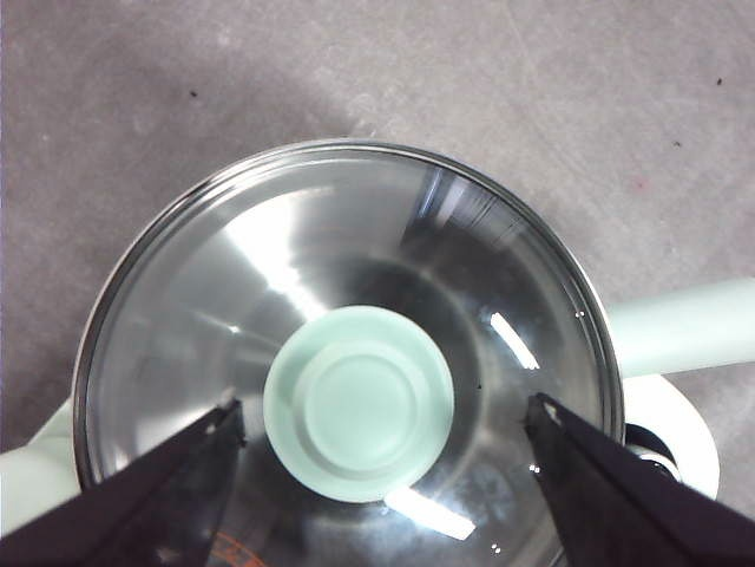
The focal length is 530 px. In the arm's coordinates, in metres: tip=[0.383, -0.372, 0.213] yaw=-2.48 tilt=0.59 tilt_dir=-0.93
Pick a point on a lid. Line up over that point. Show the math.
Lid: pixel (355, 403)
Going straight down, the gripper lands at: (390, 412)
Offset right in the image ≈ -0.007 m
Offset up in the image ≈ 0.002 m
Image right, in the arm's axes = (cos(yaw), sin(yaw)) = (cos(-2.48), sin(-2.48)) = (-0.789, -0.614)
Image up, in the arm's axes = (-sin(yaw), cos(yaw)) = (0.614, -0.789)
Move = offset right × image right + offset up × image up = -0.007 × (-0.789, -0.614) + 0.002 × (0.614, -0.789) = (0.007, 0.003) m
New position = tip + move = (0.383, -0.372) + (0.007, 0.003) = (0.390, -0.369) m
Length of the move = √(0.007² + 0.003²) = 0.008 m
Lined up to begin with (within 0.02 m)? 0.008 < 0.02, so yes
